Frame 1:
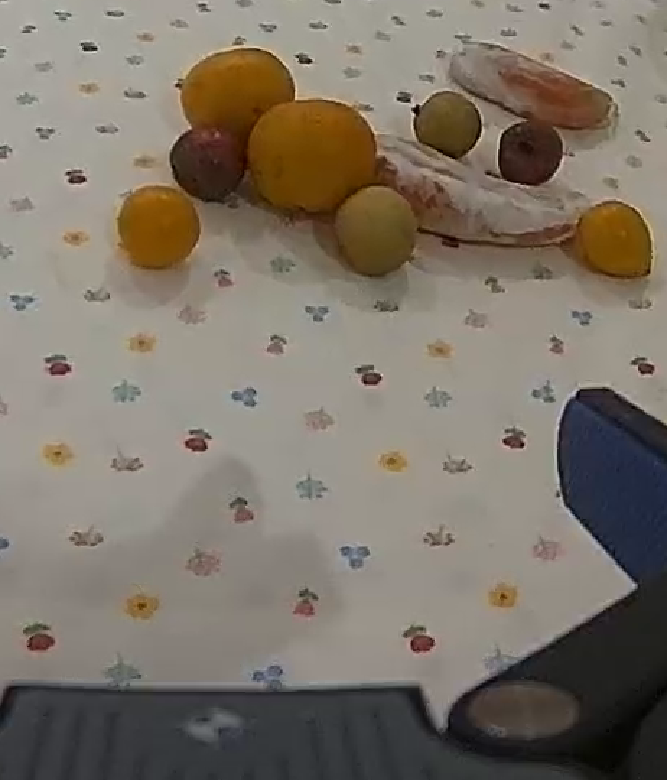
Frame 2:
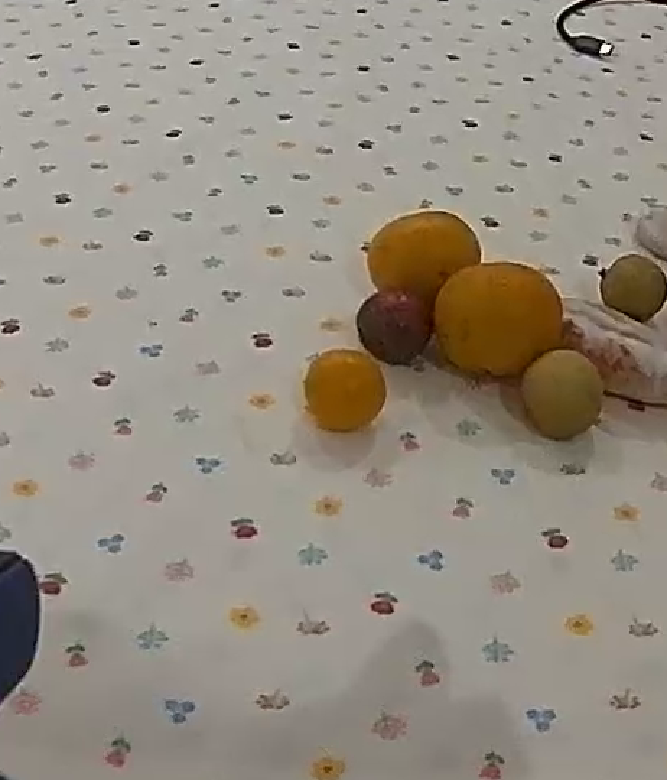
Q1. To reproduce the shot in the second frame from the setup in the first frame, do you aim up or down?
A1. up

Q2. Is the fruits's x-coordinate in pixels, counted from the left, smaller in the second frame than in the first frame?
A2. no

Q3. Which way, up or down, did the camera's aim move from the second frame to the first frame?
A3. down

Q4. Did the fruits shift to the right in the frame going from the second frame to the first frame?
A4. no

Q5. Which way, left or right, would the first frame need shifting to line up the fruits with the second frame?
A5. right

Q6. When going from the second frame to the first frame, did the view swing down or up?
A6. down

